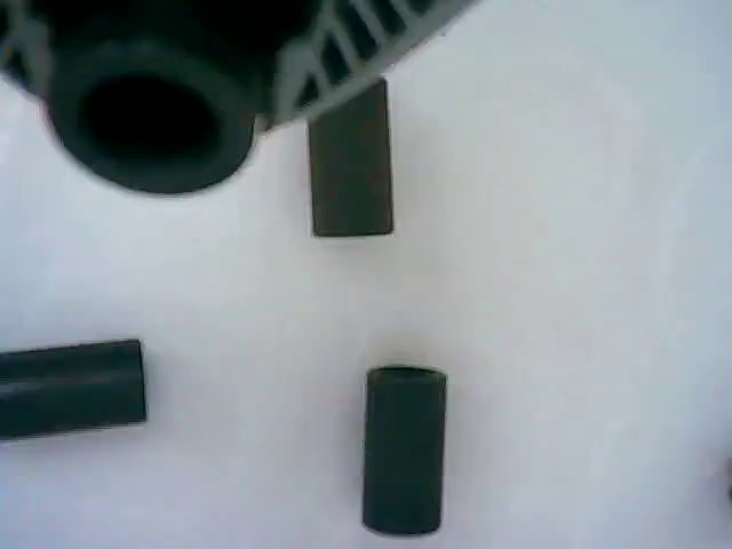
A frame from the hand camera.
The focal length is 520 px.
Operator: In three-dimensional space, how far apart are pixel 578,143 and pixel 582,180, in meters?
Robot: 0.020 m
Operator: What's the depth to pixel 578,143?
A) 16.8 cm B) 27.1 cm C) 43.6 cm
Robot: B) 27.1 cm
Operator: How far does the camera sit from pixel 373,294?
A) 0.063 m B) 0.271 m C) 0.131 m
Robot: B) 0.271 m
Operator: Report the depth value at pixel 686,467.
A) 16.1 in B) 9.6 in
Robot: B) 9.6 in
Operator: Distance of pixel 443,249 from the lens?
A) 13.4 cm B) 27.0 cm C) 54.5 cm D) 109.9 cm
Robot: B) 27.0 cm
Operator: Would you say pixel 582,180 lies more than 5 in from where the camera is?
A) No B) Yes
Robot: B) Yes
